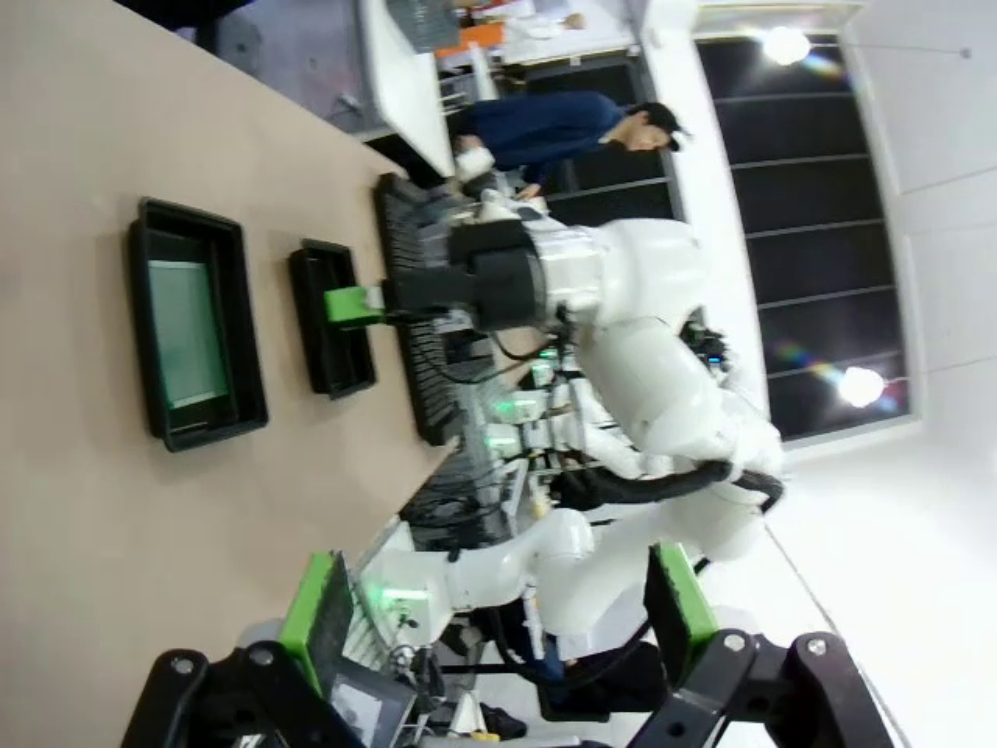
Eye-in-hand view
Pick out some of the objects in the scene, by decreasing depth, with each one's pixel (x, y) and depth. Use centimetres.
1. ceiling light: [785, 45]; 456.4 cm
2. ceiling light: [860, 387]; 386.1 cm
3. black keyboard: [436, 412]; 102.2 cm
4. black plastic tray: [338, 360]; 70.1 cm
5. black plastic tray: [218, 326]; 46.5 cm
6. green sheet: [186, 324]; 41.8 cm

